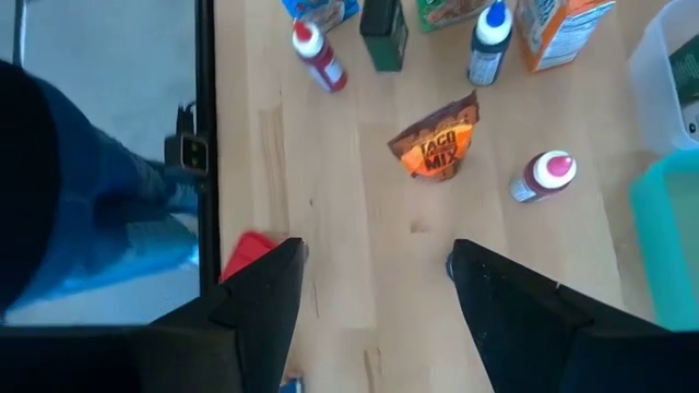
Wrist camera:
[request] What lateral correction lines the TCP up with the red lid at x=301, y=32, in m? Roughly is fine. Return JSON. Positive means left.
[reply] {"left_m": 0.05}
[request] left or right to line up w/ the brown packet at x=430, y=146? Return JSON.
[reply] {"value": "right"}
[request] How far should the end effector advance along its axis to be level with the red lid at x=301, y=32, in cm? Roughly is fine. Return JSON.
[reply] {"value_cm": 27}
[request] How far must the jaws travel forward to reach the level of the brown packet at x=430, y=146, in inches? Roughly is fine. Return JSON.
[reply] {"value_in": 9}
